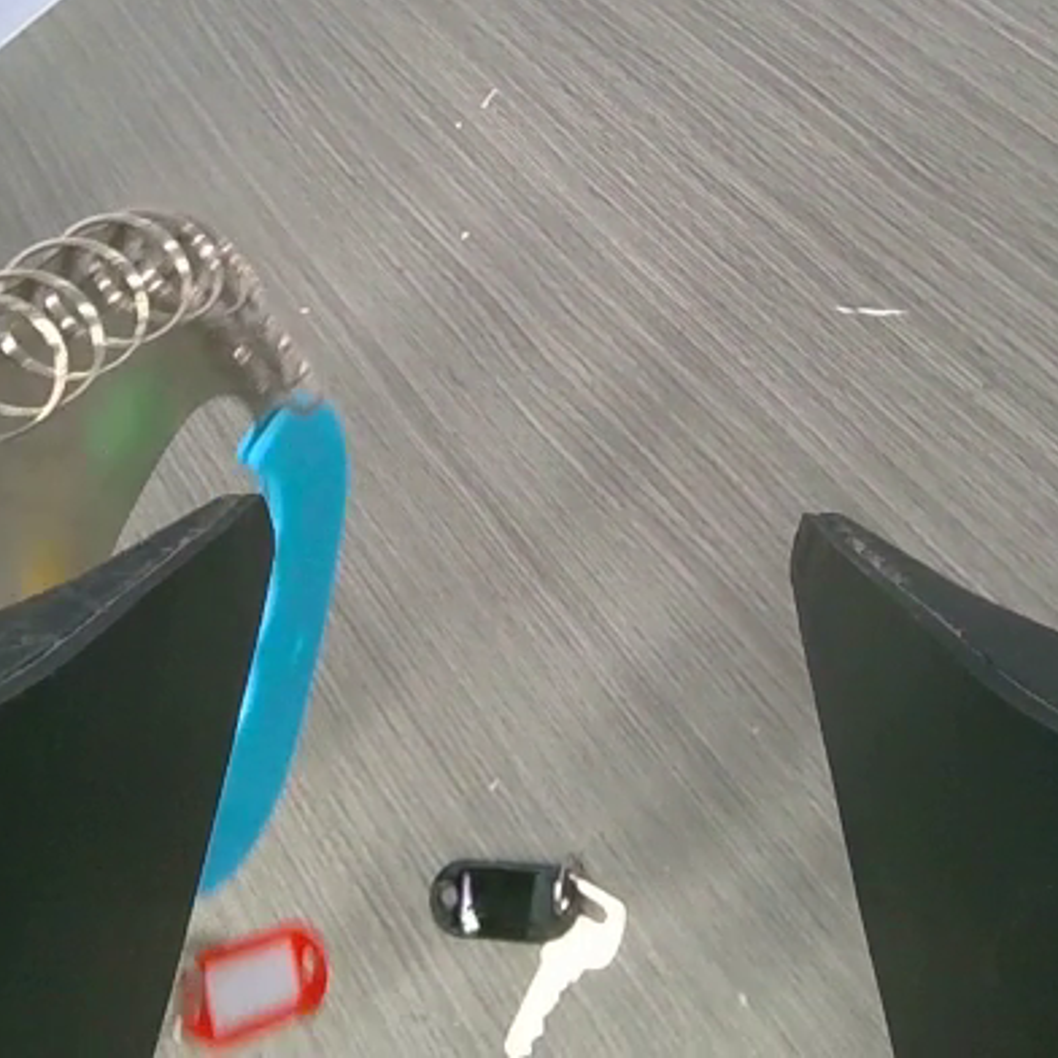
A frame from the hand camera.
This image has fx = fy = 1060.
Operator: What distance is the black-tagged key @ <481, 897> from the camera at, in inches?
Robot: 12.8 inches
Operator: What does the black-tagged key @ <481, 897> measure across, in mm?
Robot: 22 millimeters
